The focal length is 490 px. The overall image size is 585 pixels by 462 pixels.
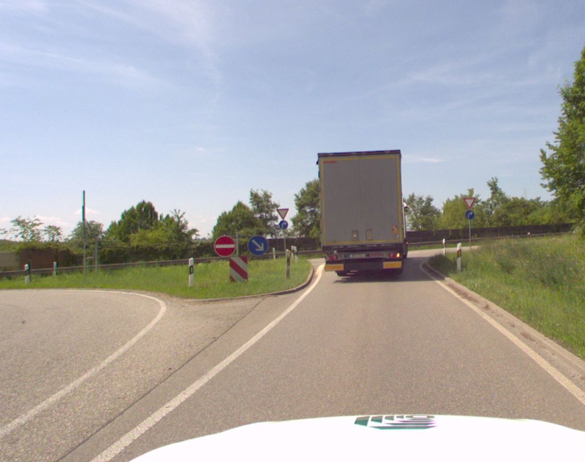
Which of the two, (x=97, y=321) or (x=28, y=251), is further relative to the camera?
(x=28, y=251)

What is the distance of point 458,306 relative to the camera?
917 centimetres

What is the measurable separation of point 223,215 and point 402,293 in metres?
55.0

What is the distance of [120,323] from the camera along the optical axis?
32.7ft

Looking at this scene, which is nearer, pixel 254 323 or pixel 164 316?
pixel 254 323

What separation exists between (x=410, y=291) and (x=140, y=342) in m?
6.68

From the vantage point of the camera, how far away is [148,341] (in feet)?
25.4

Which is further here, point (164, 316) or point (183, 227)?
point (183, 227)

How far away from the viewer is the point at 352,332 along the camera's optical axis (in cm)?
733

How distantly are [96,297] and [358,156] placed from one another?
30.7 ft

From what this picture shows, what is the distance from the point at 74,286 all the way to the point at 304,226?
41055mm

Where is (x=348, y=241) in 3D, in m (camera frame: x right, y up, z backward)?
(1.80, -0.31, -14.88)

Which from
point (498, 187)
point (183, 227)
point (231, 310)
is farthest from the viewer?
point (498, 187)

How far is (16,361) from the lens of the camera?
23.6ft

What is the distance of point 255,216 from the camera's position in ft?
191

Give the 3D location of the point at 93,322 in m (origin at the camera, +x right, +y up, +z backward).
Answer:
(-3.73, -1.75, -10.54)

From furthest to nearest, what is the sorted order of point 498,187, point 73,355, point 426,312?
point 498,187 → point 426,312 → point 73,355

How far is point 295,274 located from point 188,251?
27037mm

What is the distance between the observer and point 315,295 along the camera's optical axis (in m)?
12.1

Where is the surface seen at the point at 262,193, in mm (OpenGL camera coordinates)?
(-3033, 4275, -58791)

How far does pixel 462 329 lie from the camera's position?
696cm

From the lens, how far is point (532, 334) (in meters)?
6.18

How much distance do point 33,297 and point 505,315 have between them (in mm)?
16542
